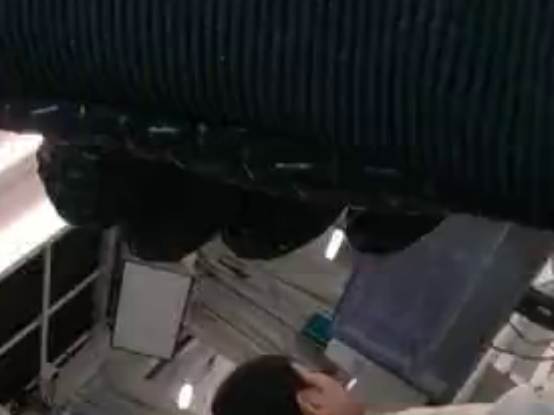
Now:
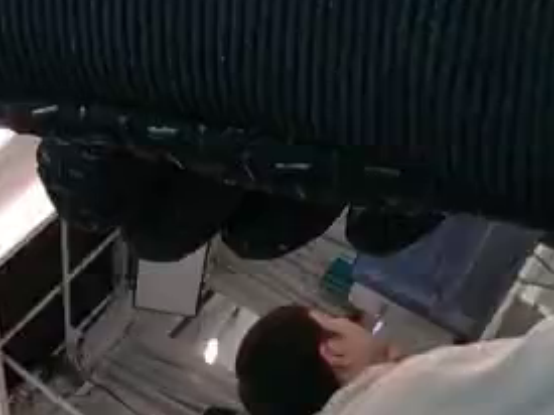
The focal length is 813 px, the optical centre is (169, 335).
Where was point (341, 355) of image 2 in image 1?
[317, 406]
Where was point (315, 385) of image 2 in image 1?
out of view
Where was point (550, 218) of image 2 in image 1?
on the gripper
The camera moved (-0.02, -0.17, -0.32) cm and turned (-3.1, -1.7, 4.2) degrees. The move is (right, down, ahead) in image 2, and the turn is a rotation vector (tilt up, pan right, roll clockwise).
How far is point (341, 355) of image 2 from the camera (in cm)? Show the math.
Same point in image 1: (317, 406)
Lens distortion: small
Corrected for the turn = (317, 406) rotated by (3.1, 1.7, -4.2) degrees = (345, 350)
Disparity in y = 350 − 355 = -5 px, too small to triangulate
Depth ≈ 124.7 cm
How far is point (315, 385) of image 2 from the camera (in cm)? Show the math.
Same point in image 1: out of view, so can't triangulate
Depth ≈ 125.3 cm
